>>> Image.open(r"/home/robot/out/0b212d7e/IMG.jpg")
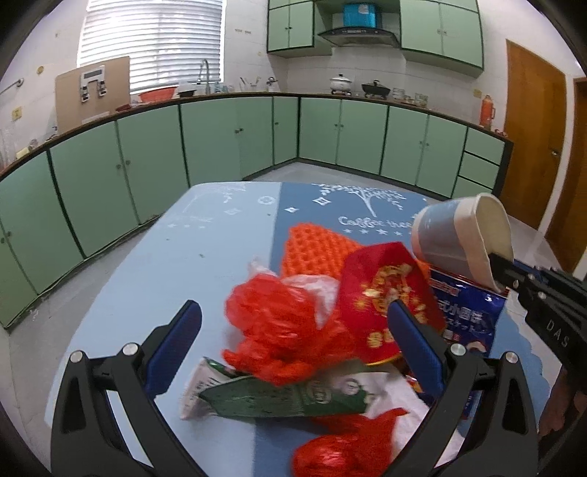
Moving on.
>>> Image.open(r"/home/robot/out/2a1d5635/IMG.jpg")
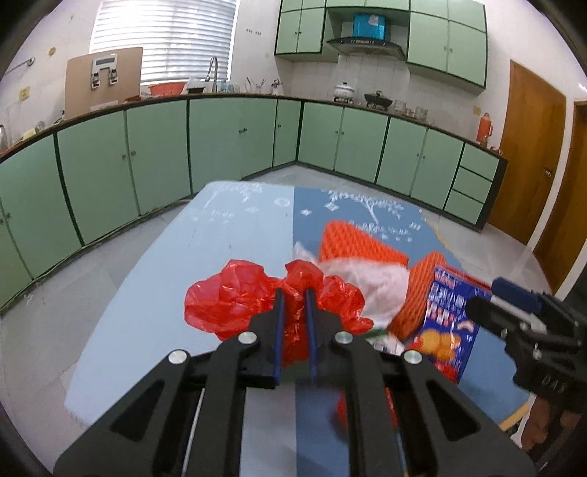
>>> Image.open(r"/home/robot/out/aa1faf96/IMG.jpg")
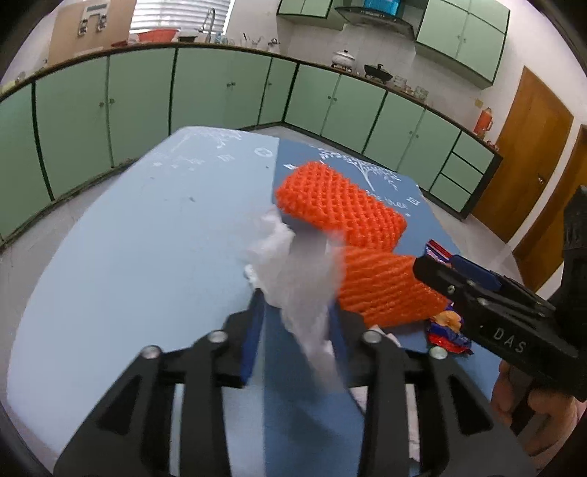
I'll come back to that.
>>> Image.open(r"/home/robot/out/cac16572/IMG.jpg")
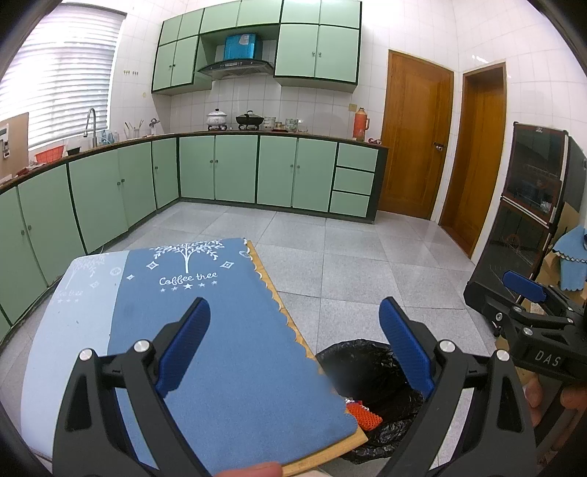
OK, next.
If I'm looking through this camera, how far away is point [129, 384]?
47 millimetres

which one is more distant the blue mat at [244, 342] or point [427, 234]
point [427, 234]

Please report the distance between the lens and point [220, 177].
2190 millimetres

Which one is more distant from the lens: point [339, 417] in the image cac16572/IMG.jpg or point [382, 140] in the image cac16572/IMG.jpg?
point [382, 140] in the image cac16572/IMG.jpg

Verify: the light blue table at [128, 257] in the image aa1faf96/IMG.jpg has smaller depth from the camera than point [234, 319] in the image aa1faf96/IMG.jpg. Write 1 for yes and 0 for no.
0

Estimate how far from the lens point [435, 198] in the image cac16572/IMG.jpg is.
2497 millimetres

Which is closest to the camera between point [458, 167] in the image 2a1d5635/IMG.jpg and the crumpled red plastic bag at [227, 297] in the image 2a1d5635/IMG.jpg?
the crumpled red plastic bag at [227, 297] in the image 2a1d5635/IMG.jpg

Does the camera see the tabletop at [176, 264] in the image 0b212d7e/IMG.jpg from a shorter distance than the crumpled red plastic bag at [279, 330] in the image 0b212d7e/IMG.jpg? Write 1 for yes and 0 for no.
0

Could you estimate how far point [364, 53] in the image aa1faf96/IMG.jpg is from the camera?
1795 millimetres

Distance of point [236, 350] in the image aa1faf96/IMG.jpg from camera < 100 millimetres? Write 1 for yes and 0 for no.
1

